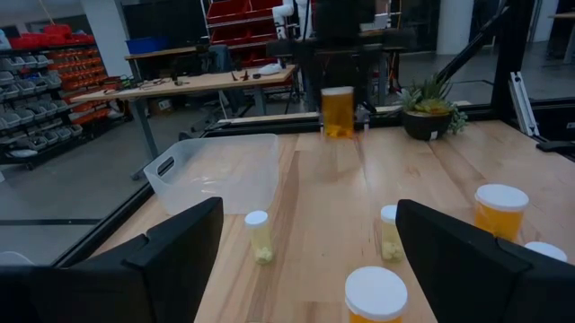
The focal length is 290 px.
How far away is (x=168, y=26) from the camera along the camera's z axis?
12.511 ft

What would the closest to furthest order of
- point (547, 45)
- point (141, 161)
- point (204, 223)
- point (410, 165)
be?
point (204, 223) → point (410, 165) → point (141, 161) → point (547, 45)

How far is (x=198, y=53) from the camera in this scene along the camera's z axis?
10.032 ft

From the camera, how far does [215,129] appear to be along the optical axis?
2.743 feet

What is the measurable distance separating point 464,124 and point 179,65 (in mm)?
3088

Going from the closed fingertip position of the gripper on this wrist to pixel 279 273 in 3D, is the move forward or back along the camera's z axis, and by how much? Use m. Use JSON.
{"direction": "forward", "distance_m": 0.222}

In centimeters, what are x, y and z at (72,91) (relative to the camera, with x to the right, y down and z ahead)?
(-290.8, -97.1, 385.4)

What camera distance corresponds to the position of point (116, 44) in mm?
4004

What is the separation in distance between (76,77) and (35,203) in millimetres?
2025

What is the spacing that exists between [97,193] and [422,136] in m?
2.939

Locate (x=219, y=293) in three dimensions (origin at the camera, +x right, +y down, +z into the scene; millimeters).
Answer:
(-76, 141, 315)

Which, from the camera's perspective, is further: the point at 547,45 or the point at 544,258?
the point at 547,45

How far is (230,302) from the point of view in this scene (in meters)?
0.302

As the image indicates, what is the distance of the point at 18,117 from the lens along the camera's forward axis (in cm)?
338.1

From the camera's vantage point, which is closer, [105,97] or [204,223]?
[204,223]

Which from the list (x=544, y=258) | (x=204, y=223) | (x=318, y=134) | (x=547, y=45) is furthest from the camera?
(x=547, y=45)

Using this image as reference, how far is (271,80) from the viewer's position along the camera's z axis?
219.1 centimetres

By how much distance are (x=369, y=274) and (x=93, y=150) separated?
445.4 cm

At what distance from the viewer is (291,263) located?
1.127 ft

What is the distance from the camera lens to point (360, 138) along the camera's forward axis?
2.176ft

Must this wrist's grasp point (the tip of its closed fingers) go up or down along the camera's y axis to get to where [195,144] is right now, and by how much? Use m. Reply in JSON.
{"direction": "up", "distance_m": 0.057}

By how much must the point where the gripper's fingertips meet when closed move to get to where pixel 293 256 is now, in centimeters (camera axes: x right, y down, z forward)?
(-0.5, 9.2, 24.3)

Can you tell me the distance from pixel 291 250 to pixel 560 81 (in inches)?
176.30

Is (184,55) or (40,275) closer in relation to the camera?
(40,275)

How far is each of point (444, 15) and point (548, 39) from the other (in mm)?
1715

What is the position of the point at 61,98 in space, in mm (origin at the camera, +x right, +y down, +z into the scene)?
(-3012, -875, 3802)

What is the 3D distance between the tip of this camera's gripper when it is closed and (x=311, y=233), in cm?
28.7
